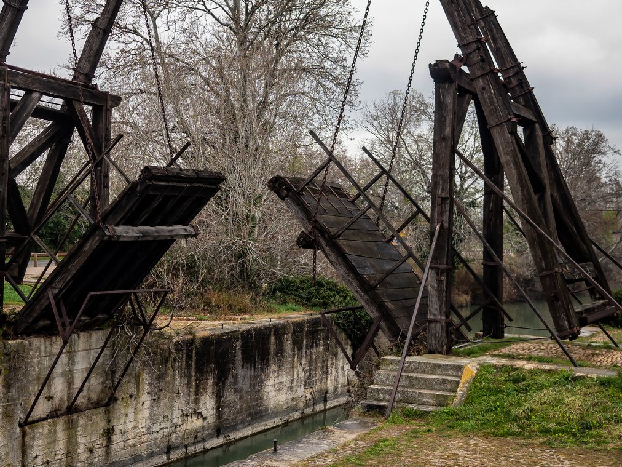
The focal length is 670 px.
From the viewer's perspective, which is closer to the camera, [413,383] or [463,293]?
[413,383]

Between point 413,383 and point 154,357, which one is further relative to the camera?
point 154,357

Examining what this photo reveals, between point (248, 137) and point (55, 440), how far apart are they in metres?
10.2

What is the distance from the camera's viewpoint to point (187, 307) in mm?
16324

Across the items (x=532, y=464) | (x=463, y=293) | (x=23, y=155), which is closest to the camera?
(x=532, y=464)

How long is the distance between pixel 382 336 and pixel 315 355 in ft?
5.74

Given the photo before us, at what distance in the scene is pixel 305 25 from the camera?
22.1 m

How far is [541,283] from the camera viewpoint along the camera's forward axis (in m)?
8.61

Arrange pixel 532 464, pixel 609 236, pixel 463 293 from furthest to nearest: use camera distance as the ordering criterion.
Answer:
pixel 609 236
pixel 463 293
pixel 532 464

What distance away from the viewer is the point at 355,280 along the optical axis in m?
9.59

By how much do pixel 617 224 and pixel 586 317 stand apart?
3266cm

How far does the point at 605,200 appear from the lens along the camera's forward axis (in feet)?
118

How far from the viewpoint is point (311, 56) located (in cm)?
2228

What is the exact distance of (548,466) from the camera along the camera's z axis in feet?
17.5

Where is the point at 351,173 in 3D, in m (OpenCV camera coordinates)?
(1.88, -2.77, 30.95)

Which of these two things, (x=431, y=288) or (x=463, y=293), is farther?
(x=463, y=293)

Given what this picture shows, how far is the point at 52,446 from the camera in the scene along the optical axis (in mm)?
9627

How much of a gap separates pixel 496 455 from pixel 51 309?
6.34 metres

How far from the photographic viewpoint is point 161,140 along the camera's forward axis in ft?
58.2

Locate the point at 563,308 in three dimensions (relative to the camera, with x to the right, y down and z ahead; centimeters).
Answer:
(308, 91, 844)

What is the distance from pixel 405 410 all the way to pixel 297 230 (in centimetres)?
1149

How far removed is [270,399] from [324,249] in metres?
5.84

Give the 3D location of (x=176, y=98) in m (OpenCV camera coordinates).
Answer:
(-3.68, -3.67, 17.85)
